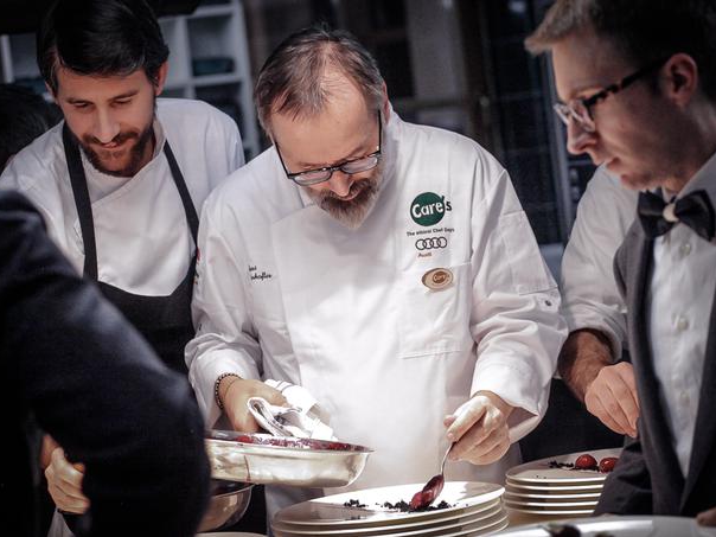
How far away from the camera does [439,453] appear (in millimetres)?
2414

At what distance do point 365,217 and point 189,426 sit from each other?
4.60 ft

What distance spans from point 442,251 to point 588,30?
1054 millimetres

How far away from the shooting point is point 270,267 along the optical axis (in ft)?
8.33

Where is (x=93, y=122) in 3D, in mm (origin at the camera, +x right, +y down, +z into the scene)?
(-608, -334, 2680)

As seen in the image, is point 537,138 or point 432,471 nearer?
point 432,471

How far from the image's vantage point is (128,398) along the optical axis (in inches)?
42.9

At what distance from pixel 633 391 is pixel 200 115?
4.54 feet

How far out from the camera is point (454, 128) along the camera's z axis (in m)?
6.77

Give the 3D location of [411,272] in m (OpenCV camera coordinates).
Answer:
(0.11, 0.01, 2.47)

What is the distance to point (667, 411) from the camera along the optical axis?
4.86 feet

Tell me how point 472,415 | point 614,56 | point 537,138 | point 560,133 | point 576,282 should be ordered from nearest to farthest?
point 614,56 < point 472,415 < point 576,282 < point 560,133 < point 537,138

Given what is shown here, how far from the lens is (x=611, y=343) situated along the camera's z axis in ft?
8.16

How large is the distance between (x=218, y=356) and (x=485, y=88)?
13.7ft

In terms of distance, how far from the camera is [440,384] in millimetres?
2422

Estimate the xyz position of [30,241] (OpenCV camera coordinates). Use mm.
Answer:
(-301, -25, 1072)

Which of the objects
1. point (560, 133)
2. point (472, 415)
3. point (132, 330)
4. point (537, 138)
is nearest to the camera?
point (132, 330)

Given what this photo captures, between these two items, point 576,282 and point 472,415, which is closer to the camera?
point 472,415

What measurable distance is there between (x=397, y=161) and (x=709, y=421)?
52.0 inches

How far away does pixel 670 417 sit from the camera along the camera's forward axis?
148cm

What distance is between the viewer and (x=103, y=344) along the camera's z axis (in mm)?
1090

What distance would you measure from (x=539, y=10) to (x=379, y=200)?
1417 mm

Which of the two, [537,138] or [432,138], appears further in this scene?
[537,138]
